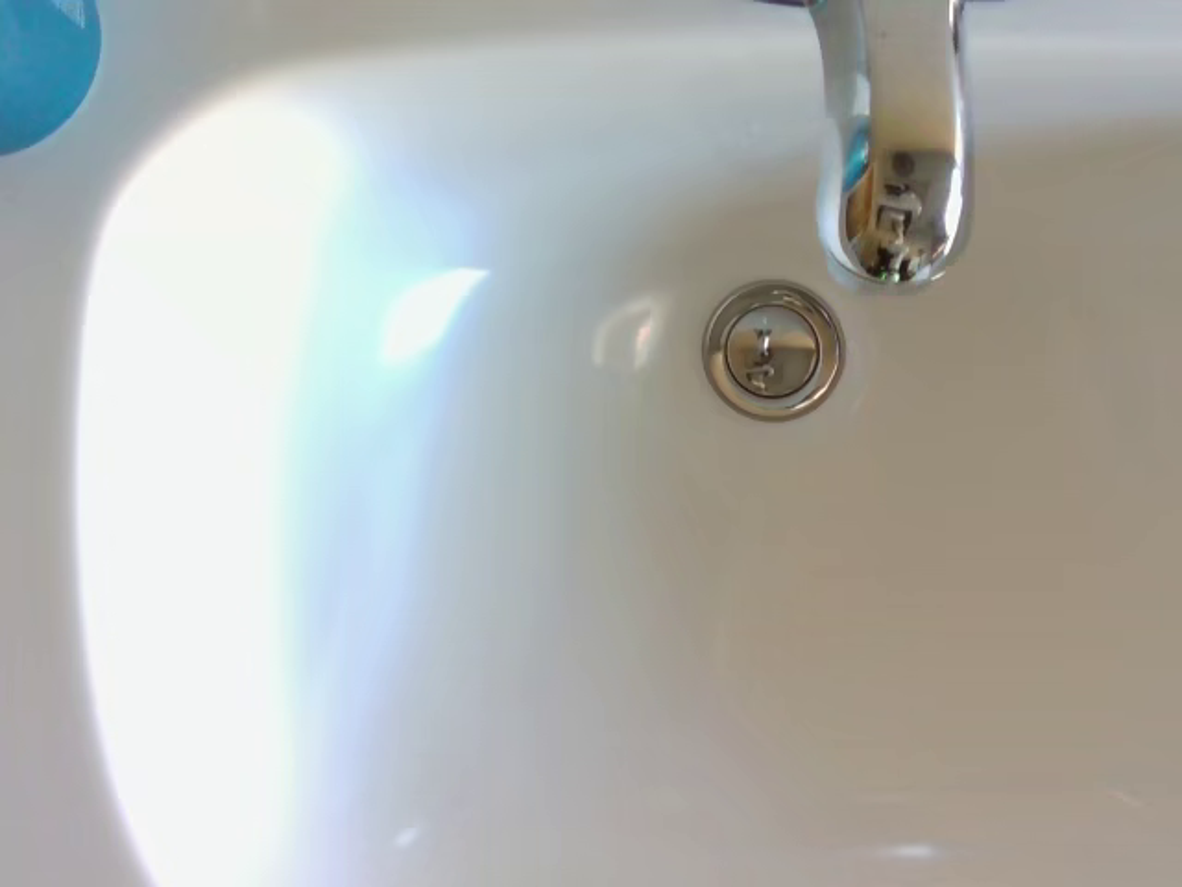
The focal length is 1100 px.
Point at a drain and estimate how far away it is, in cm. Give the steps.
Location: (772, 350)
Endpoints: (725, 301), (823, 399)
Span in the image = sqrt((823 - 725)^2 + (399 - 301)^2) = 139 px
Actual span ≈ 5.3 cm
Distance = focal length * actual span / span in the image = 1100 * 5.3 / 139 = 41.9 cm
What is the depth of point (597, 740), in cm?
41.4
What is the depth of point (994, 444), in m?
0.420
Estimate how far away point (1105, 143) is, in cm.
40.6
